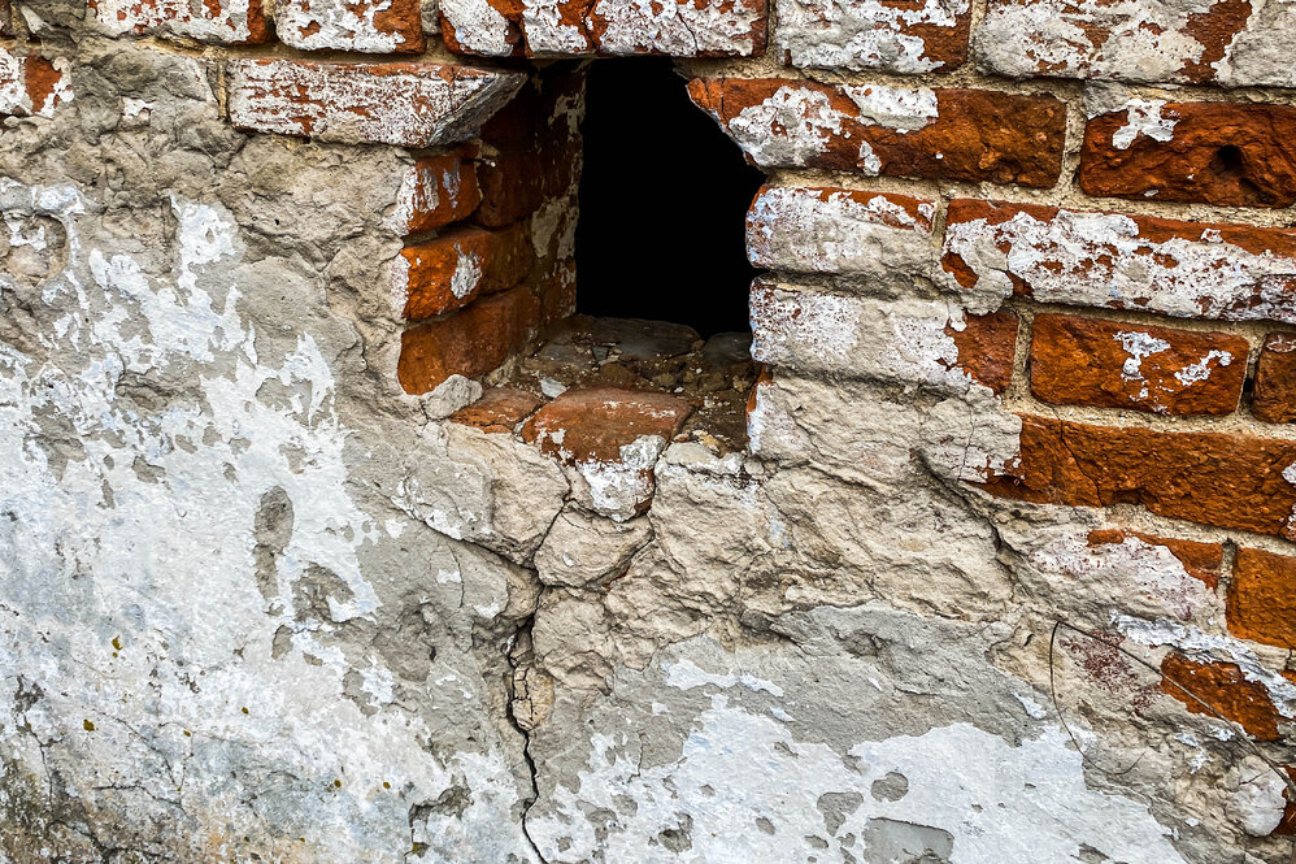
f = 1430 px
- Can you tell how far the weathered brick near (1156,264) is from the camera? A rough figure will do.
- Around 860 millimeters
- Camera distance of the brick with peeling paint near (888,126)? A rough figure will do.
- Around 897 millimeters
- Is pixel (1164,124) at less than 600 millimeters from the camera?
- No
- What distance is pixel (477,191) from the camera at? A rough figure will do.
- Around 1092 millimeters
- Along the viewing direction, how far away is pixel (818,534)? A rough figure will do.
- Around 970 millimeters
